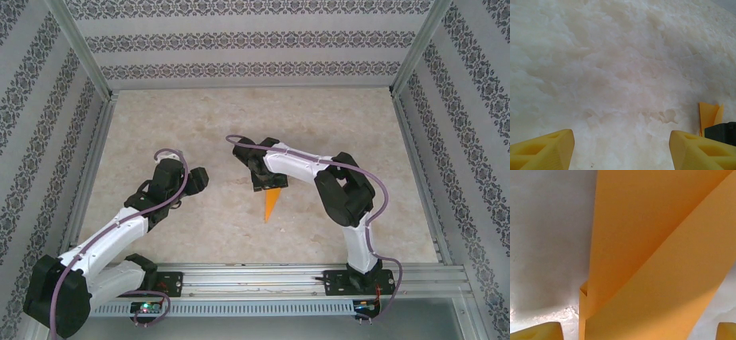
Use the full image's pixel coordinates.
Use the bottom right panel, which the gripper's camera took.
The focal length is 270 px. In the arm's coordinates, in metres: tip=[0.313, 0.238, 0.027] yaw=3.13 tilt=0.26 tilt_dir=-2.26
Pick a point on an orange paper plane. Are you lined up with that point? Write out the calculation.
Orange paper plane: at (659, 266)
Where the gripper would land: (640, 335)
Error right in the picture ≈ 0.007 m
Error up in the picture ≈ 0.025 m
Picture right, in the arm's axes = (cos(yaw), sin(yaw)) = (cos(3.13), sin(3.13)) = (-1.000, 0.012)
Picture up, in the arm's axes = (-sin(yaw), cos(yaw)) = (-0.012, -1.000)
Move = error right · picture right + error up · picture up = 0.007 · (-1.000, 0.012) + 0.025 · (-0.012, -1.000) = (-0.007, -0.025) m
New position = tip + move = (0.313, 0.238) + (-0.007, -0.025) = (0.306, 0.213) m
Distance to move = √((-0.007)² + (-0.025)²) = 0.026 m
Lined up (within 0.02 m)? 0.026 ≥ 0.02, so no
